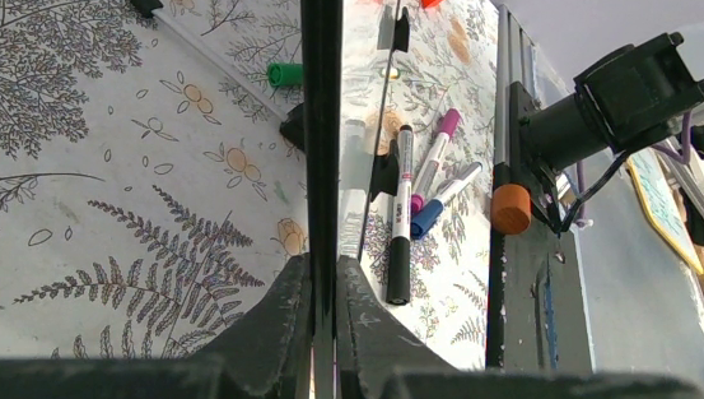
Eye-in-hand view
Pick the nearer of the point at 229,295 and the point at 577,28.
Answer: point at 229,295
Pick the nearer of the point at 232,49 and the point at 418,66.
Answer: point at 232,49
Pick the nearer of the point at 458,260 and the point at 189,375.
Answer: point at 189,375
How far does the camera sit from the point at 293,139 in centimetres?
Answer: 28.9
